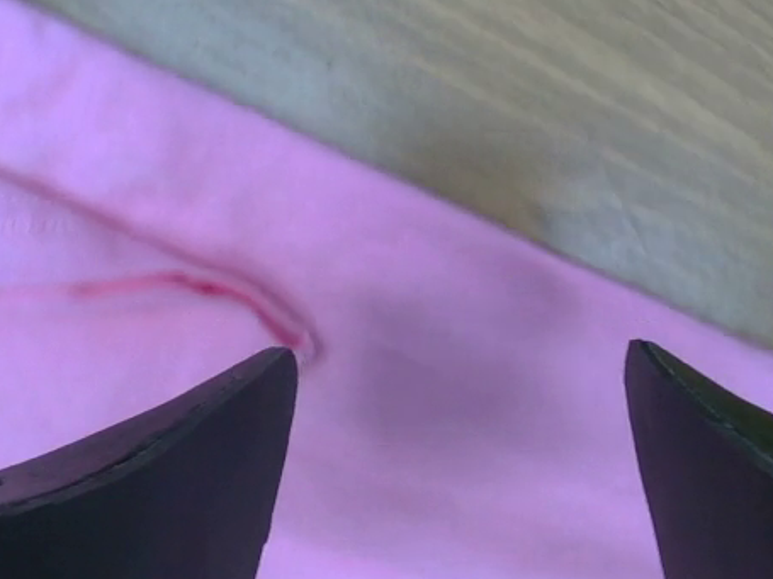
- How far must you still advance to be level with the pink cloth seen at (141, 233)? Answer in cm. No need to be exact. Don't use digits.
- Four centimetres
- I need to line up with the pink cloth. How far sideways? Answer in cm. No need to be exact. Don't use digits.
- Eight centimetres to the left
